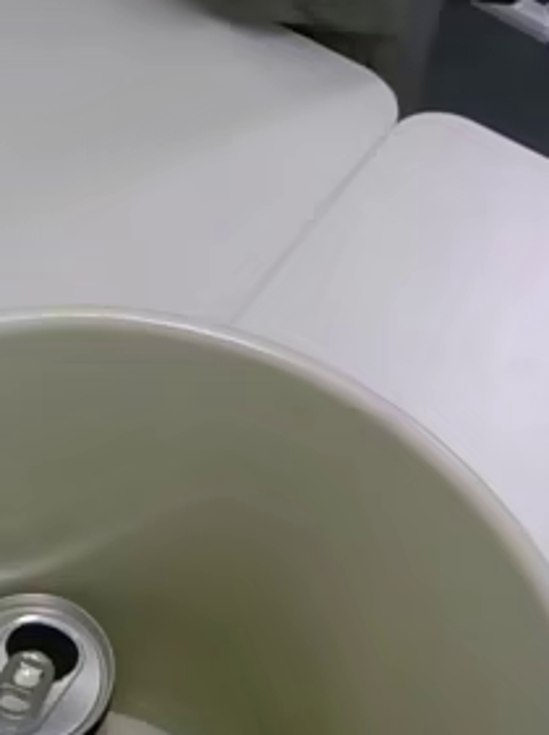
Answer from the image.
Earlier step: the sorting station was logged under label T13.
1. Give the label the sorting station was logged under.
T13
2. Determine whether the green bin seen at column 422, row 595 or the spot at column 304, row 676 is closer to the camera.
the green bin seen at column 422, row 595
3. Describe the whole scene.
A large round container with an olive-tinted interior fills the lower part of the view, with an opened metal drink can inside it at the lower left. Behind it are two white tabletops with rounded corners, pushed together. The area beyond the tables is dark.
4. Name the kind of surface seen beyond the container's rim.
White tabletops
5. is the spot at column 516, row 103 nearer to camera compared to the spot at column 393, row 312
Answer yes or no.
no
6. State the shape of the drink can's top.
Round
